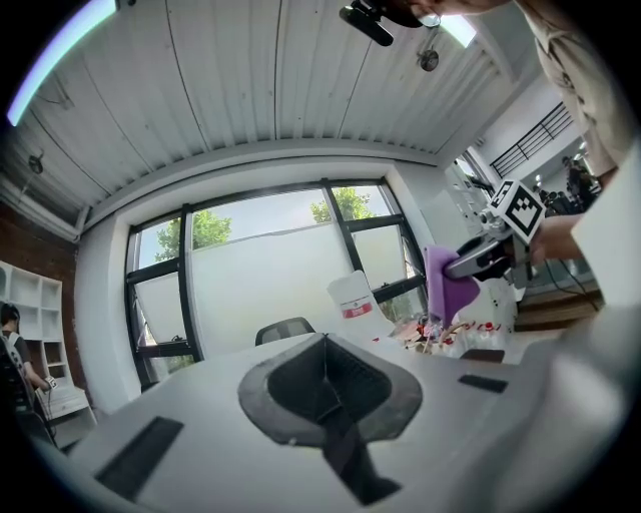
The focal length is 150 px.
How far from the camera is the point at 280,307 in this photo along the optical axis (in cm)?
134.1

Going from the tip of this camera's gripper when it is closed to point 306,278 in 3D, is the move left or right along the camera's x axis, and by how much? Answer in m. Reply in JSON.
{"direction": "left", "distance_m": 0.148}

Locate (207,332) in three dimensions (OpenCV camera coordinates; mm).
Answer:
(-1079, 731, 1149)

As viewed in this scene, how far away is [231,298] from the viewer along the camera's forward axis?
4.215ft

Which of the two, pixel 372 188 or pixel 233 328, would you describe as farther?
pixel 372 188

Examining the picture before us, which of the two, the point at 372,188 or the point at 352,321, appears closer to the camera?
the point at 352,321

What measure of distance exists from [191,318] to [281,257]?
1046 mm

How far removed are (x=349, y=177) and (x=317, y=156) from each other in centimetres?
53.4

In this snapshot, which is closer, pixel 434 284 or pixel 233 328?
pixel 434 284

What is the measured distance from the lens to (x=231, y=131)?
1104 millimetres

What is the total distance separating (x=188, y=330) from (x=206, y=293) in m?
0.389

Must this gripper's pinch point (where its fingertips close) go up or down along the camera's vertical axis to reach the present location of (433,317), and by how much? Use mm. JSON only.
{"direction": "down", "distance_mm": 61}

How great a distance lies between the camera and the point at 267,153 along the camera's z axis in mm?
1315

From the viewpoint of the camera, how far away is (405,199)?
171.1 cm

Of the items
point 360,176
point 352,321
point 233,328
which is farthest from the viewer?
point 360,176

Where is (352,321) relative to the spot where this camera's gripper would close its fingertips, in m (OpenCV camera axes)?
(0.178, 0.345, 0.754)

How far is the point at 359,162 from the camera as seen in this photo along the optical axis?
1.620 meters

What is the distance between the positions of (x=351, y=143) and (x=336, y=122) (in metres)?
0.306

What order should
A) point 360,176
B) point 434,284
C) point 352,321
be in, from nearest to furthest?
point 434,284, point 352,321, point 360,176

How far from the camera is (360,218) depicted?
169.3cm

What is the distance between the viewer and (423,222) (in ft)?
5.012

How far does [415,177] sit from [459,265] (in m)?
2.171

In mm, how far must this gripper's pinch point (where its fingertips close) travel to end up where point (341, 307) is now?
861

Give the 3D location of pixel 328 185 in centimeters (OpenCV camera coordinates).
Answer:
(8.0, -84.1, 172.6)

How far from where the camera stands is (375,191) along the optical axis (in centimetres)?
199.0

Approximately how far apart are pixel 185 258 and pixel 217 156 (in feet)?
3.504

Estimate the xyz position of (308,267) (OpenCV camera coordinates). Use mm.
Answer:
(-123, 115, 1490)
